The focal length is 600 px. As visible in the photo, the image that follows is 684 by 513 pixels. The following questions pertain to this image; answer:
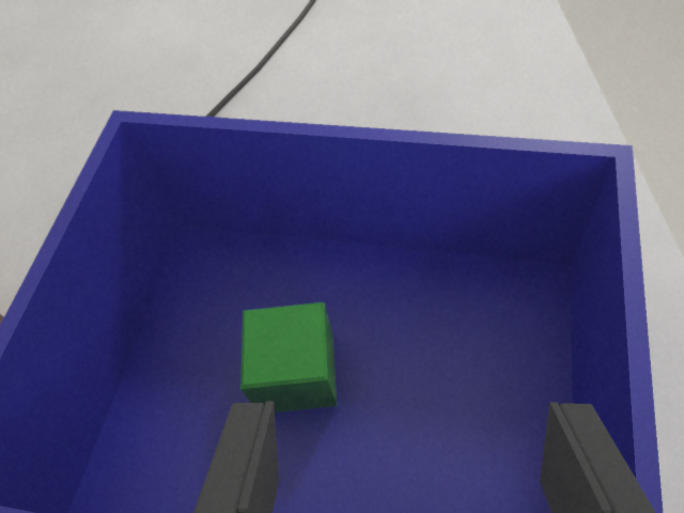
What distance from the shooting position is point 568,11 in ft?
4.32

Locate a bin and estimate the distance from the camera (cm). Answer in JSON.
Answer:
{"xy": [406, 281], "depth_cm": 25.3}

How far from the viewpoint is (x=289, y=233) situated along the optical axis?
27.0 cm

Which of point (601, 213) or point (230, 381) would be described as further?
point (230, 381)

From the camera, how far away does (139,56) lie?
1.166 ft

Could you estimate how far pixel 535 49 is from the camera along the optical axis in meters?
0.32

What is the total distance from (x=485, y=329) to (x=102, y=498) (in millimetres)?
156

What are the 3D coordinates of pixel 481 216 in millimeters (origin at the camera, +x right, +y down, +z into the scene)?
(54, -16, 232)

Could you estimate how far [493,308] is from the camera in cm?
24.2

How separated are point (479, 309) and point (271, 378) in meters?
0.09

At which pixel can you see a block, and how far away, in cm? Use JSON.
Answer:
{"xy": [289, 357], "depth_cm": 20.8}

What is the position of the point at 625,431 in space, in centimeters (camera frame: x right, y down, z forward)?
(7.3, 4.5, 15.3)

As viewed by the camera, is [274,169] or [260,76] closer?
[274,169]

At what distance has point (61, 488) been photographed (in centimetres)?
21.2

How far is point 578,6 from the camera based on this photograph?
1322mm

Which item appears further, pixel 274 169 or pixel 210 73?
pixel 210 73

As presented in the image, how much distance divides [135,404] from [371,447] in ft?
0.31

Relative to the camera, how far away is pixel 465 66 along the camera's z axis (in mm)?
323

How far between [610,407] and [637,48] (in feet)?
4.21
